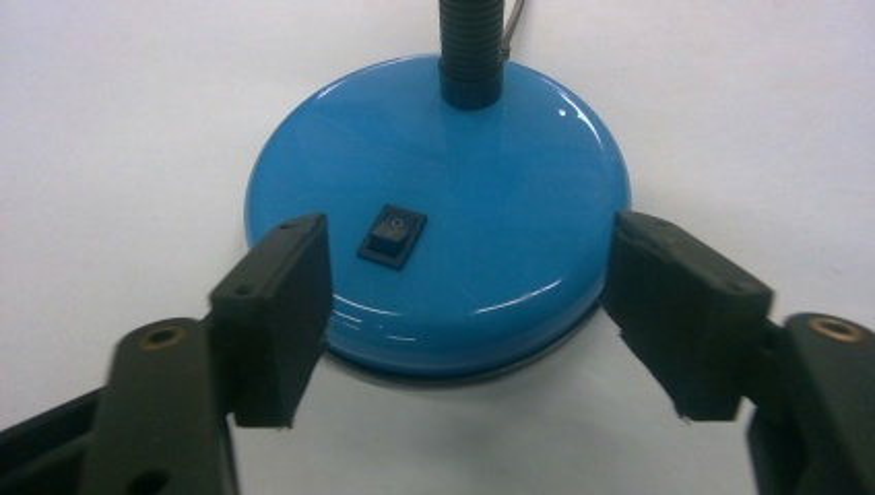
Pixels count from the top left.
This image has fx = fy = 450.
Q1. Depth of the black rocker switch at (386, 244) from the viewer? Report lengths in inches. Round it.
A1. 5

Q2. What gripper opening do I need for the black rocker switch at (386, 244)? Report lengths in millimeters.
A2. 14

